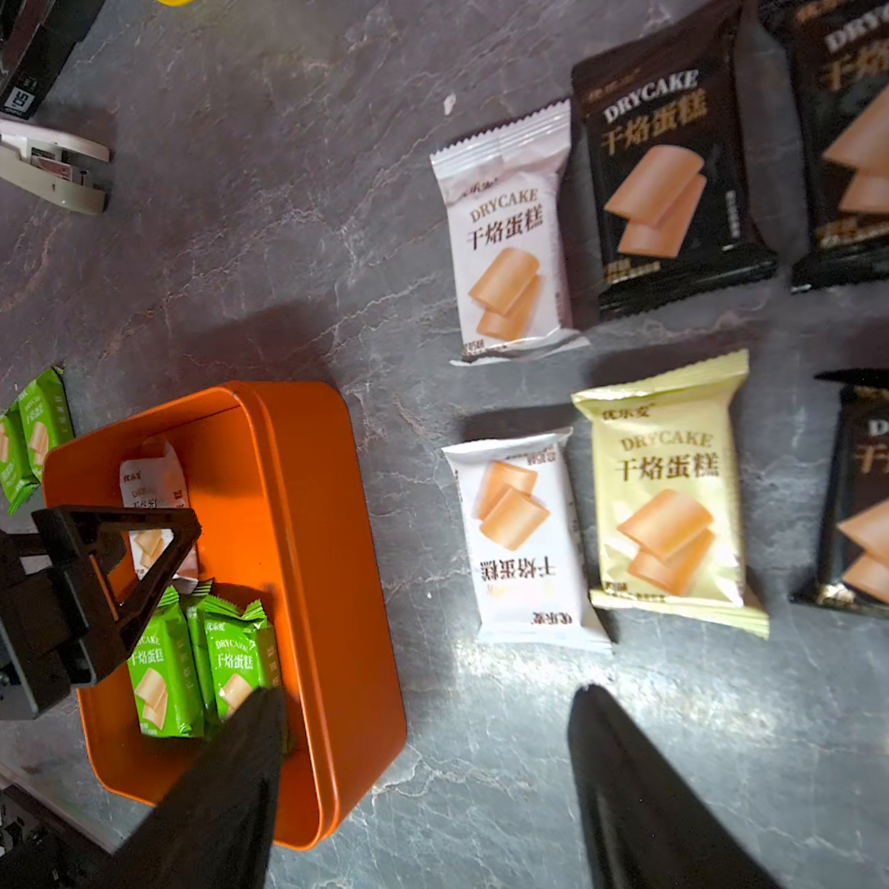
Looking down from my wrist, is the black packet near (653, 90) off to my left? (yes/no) no
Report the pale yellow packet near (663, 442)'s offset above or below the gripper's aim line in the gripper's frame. 11 mm up
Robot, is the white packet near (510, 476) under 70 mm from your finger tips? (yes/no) no
